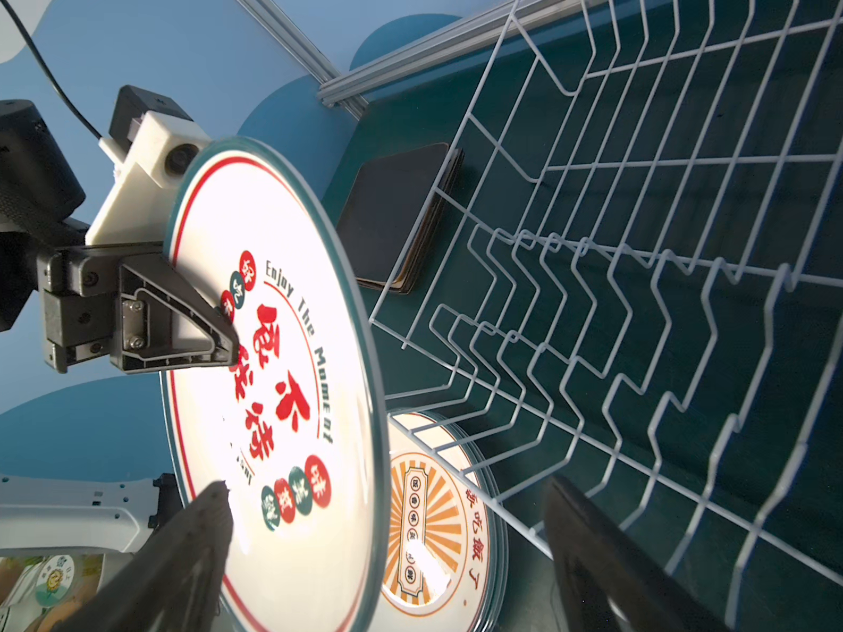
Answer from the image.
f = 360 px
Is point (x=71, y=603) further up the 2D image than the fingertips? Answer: no
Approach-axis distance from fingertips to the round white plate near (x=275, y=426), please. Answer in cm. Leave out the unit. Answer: 5.7
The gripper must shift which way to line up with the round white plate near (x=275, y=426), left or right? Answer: left
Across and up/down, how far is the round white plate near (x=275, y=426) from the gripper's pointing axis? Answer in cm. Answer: left: 4.5 and down: 3.7
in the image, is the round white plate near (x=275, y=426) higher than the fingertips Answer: yes
